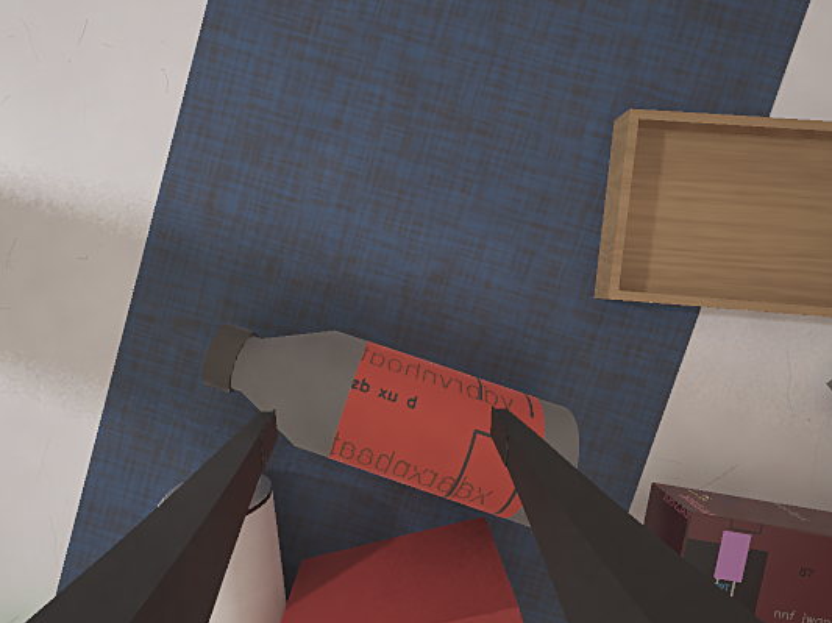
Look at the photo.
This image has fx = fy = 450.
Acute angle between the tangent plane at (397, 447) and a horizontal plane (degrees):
11
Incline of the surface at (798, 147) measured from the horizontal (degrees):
1
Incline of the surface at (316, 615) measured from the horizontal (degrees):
90
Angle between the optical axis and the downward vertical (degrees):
4
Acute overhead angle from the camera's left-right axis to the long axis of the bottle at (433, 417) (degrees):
19
